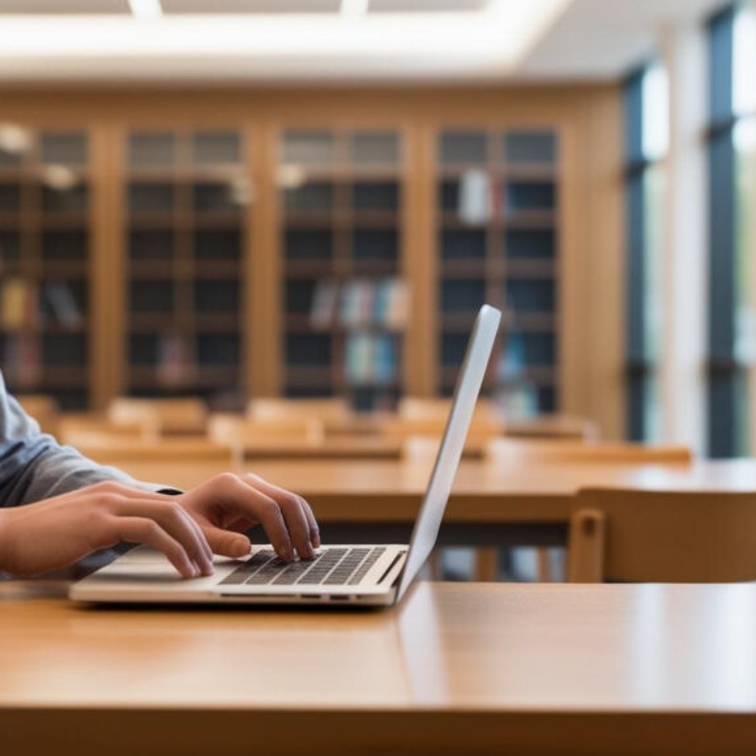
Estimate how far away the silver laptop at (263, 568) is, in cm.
110.6
